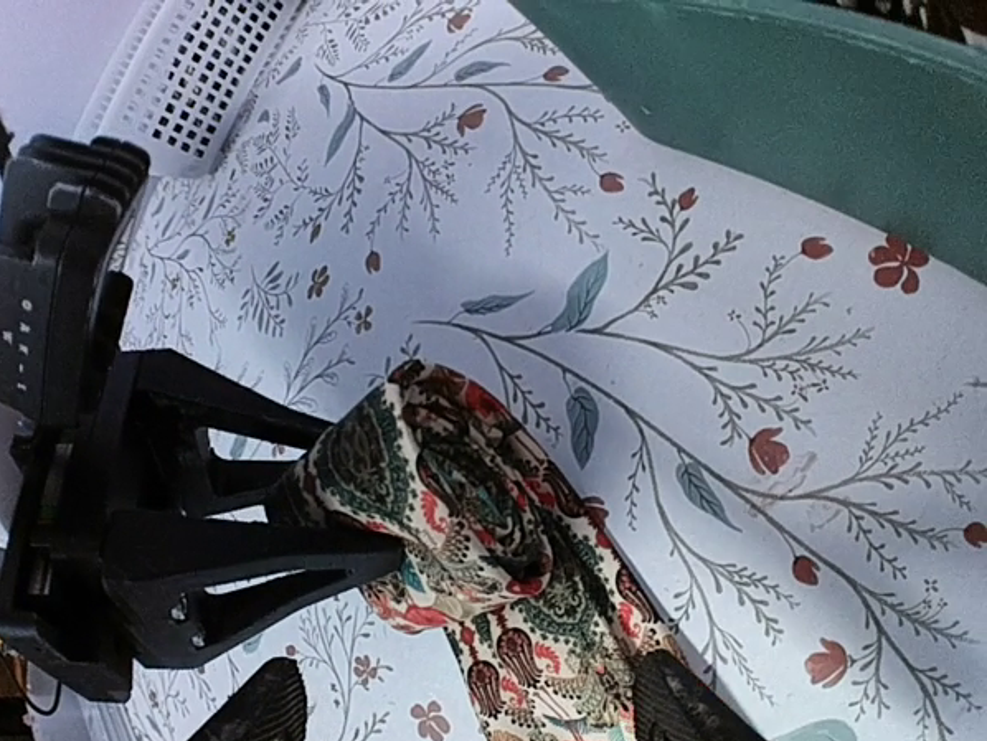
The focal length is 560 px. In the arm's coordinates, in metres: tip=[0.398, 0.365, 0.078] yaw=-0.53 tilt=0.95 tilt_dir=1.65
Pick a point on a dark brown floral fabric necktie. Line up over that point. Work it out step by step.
Dark brown floral fabric necktie: at (512, 568)
Where the gripper would land: (602, 636)
Offset right in the image ≈ -0.014 m
Offset up in the image ≈ 0.021 m
Image right, in the arm's axes = (cos(yaw), sin(yaw)) = (cos(-0.53), sin(-0.53)) = (0.863, -0.506)
Image up, in the arm's axes = (-sin(yaw), cos(yaw)) = (0.506, 0.863)
Move = offset right × image right + offset up × image up = -0.014 × (0.863, -0.506) + 0.021 × (0.506, 0.863) = (-0.001, 0.025) m
New position = tip + move = (0.398, 0.365) + (-0.001, 0.025) = (0.397, 0.390) m
Distance to move = √((-0.001)² + 0.025²) = 0.025 m
Lined up already (within 0.02 m)? 0.025 ≥ 0.02, so no
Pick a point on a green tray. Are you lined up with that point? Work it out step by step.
Green tray: at (857, 111)
Where the gripper would land: (602, 636)
Offset right in the image ≈ 0.085 m
Offset up in the image ≈ 0.089 m
Image right, in the arm's axes = (cos(yaw), sin(yaw)) = (cos(-0.53), sin(-0.53)) = (0.863, -0.506)
Image up, in the arm's axes = (-sin(yaw), cos(yaw)) = (0.506, 0.863)
Move = offset right × image right + offset up × image up = 0.085 × (0.863, -0.506) + 0.089 × (0.506, 0.863) = (0.118, 0.034) m
New position = tip + move = (0.398, 0.365) + (0.118, 0.034) = (0.516, 0.399) m
Distance to move = √(0.118² + 0.034²) = 0.123 m
Lined up (within 0.02 m)? 0.123 ≥ 0.02, so no
